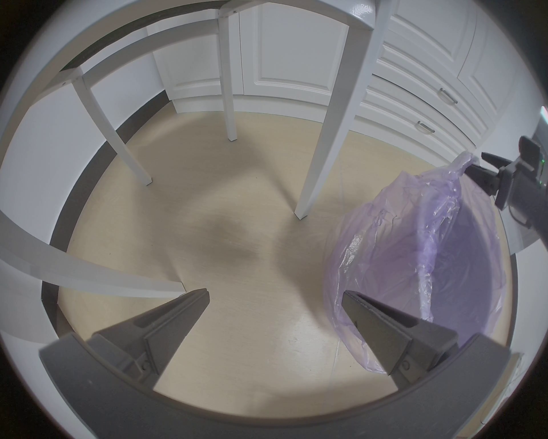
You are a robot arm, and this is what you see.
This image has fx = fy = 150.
In the depth comparison of point (281, 273) and point (271, 85), the closer one is point (281, 273).
From the camera's viewpoint, the farther of point (320, 281) and point (306, 122) is point (306, 122).
Point (310, 301) sits 11.0 inches from the camera.
